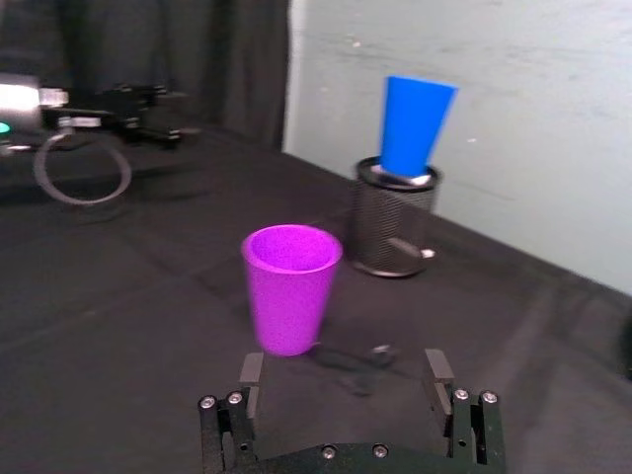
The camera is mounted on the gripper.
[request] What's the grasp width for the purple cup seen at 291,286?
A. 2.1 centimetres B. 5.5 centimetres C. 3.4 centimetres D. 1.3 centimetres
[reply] B
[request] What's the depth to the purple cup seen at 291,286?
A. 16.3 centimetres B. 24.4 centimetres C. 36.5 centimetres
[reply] B
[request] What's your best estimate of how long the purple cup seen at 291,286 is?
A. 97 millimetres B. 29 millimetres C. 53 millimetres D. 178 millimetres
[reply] A
